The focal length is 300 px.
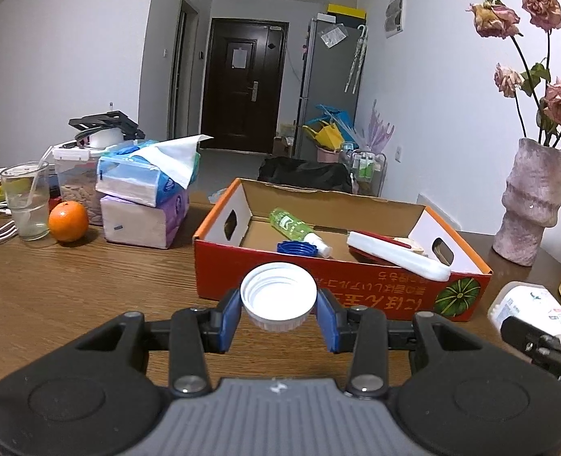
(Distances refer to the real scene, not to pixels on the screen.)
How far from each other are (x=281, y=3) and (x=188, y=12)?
143.6cm

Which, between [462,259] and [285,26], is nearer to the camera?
[462,259]

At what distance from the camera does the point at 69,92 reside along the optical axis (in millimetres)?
2079

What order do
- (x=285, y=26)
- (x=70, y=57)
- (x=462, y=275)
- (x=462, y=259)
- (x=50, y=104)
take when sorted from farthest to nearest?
(x=285, y=26)
(x=50, y=104)
(x=70, y=57)
(x=462, y=259)
(x=462, y=275)

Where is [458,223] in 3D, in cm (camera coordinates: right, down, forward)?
(71.7, -1.6, 107.5)

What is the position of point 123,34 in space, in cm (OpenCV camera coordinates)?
(-133.8, -163.4, 194.0)

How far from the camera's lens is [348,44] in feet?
8.059

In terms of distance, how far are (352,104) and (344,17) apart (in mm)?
920

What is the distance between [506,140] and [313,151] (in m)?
2.129

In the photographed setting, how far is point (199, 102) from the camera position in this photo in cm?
411.4

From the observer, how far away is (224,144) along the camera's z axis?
4.506 m

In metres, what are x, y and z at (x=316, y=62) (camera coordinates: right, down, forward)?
(0.339, -1.549, 2.542)

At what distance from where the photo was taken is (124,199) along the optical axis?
355 mm

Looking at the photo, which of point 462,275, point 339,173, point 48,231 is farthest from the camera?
point 339,173

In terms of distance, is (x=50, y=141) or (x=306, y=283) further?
(x=50, y=141)

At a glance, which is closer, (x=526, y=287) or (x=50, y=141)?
(x=526, y=287)

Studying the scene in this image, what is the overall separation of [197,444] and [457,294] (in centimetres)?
32.0

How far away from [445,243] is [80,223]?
1.681 feet

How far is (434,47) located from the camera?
1.238 m

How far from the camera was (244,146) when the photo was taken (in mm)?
4521

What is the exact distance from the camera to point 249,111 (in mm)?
4303

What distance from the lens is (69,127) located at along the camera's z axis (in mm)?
2213

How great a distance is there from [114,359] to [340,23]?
309.6cm
